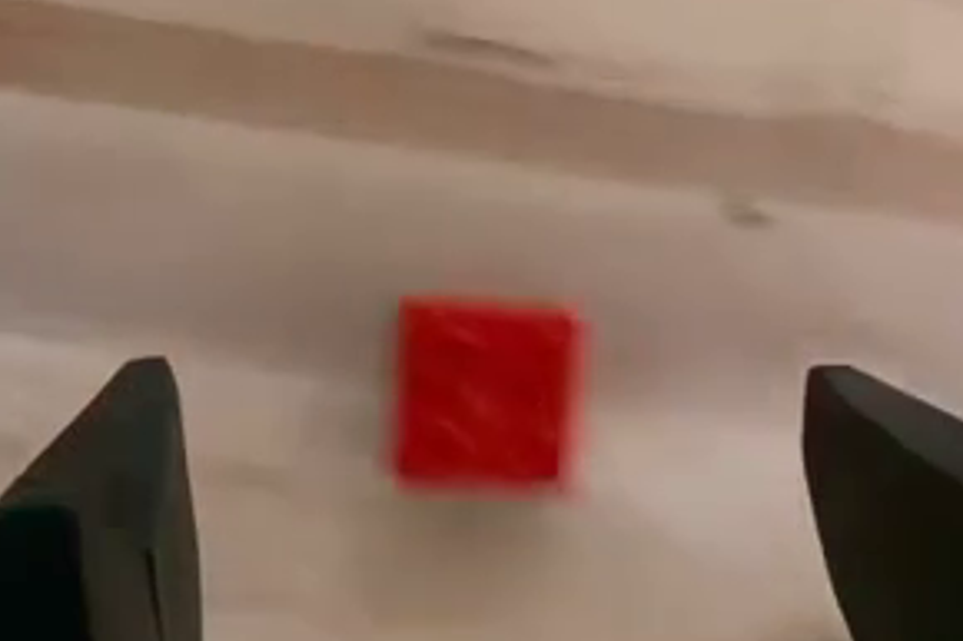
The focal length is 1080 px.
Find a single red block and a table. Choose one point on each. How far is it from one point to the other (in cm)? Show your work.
Single red block: at (486, 393), depth ≈ 18.7 cm
Table: at (107, 24), depth ≈ 20.3 cm
Gap across the image ≈ 9.8 cm
Depth gap = 20.3 - 18.7 = 1.6 cm
Distance = √(gap across the image² + depth gap²) = √(9.8² + 1.6²) = 9.9 cm
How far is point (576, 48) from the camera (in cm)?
21.2
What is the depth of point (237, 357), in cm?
20.4
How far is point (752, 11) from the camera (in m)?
0.215
